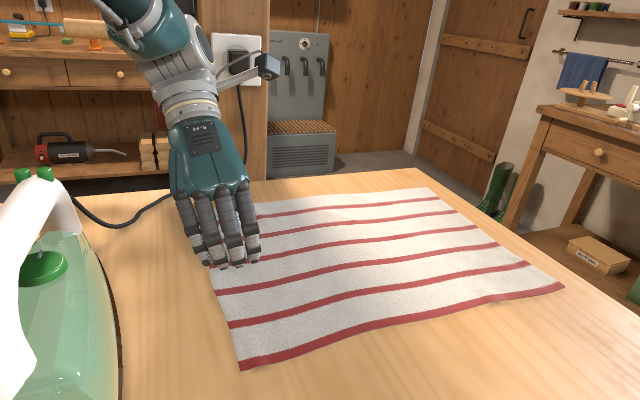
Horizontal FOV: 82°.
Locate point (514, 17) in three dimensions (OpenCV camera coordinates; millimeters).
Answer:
(1251, -1174, 2364)

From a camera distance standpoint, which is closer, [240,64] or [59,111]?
[240,64]

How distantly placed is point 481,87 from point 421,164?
82.2 cm

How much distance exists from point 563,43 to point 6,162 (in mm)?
3249

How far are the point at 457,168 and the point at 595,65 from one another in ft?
4.024

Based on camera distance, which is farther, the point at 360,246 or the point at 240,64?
the point at 240,64

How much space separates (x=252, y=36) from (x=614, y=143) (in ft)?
4.740

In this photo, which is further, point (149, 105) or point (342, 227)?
point (149, 105)

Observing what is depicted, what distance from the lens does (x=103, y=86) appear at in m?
1.896

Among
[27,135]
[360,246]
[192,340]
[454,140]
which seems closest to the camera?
[192,340]

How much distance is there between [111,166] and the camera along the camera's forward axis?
2197 mm

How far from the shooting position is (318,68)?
2785 millimetres

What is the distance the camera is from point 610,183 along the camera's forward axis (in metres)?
1.923

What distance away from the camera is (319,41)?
106.05 inches

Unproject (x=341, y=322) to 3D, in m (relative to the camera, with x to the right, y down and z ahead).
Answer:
(0.023, 0.131, 0.392)

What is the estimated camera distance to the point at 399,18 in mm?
2930

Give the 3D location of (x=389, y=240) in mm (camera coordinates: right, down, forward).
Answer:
(102, 60, 541)

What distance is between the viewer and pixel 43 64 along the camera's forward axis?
1760mm

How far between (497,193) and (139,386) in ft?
8.095

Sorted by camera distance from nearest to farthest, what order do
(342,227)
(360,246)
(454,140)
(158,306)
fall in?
1. (158,306)
2. (360,246)
3. (342,227)
4. (454,140)

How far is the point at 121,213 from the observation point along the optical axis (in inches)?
21.36

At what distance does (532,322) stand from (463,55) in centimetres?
280.3

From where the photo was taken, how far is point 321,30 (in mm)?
2741
